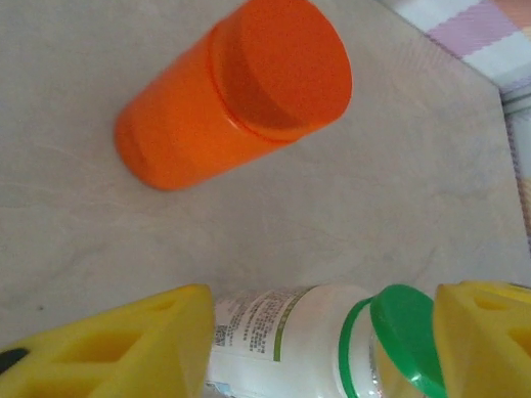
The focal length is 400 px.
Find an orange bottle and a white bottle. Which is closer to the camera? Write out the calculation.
Orange bottle: pixel (263, 81), depth ≈ 12.1 cm
White bottle: pixel (322, 341), depth ≈ 14.1 cm
Comparison: 12.1 < 14.1
Closer to the camera: orange bottle
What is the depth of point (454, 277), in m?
0.38
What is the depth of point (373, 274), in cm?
29.9
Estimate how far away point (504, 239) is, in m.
0.48
